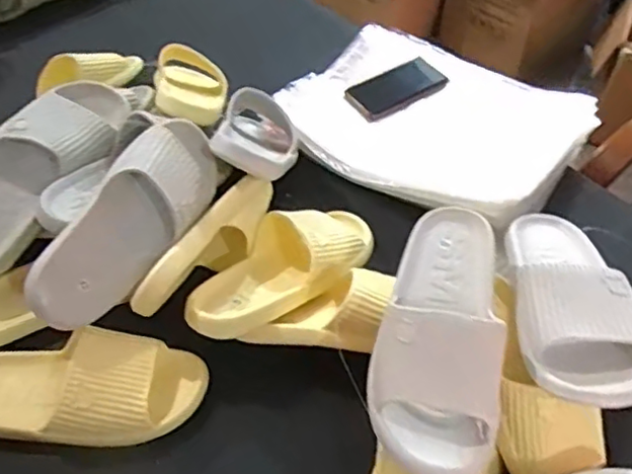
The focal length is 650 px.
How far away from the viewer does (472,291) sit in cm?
63.2

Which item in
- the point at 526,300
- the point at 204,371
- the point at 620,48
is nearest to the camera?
the point at 526,300

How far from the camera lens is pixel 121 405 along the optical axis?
634mm

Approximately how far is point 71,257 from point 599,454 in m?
0.529

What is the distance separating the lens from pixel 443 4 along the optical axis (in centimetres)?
246.1

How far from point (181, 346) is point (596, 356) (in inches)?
16.27

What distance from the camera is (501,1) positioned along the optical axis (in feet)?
7.473

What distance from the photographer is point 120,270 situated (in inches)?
25.85

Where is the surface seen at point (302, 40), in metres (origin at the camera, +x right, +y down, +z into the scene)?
(-0.031, -0.447, 1.475)

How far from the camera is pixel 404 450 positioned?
0.545m

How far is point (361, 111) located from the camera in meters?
1.001

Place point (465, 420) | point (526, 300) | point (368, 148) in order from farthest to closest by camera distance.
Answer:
point (368, 148)
point (526, 300)
point (465, 420)

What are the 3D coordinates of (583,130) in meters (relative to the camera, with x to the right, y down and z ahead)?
(0.401, -0.160, 0.978)

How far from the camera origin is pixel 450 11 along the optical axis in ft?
7.840

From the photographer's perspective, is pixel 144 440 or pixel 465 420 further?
pixel 144 440

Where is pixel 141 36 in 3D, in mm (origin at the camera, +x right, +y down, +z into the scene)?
(-367, -420, 1362)

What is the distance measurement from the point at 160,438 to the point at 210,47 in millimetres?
990

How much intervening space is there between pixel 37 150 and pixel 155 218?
0.155 metres

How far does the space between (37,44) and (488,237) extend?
915 millimetres

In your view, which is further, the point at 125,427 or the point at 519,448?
the point at 125,427

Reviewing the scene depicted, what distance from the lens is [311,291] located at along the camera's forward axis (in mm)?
731

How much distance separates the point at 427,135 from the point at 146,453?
2.131ft
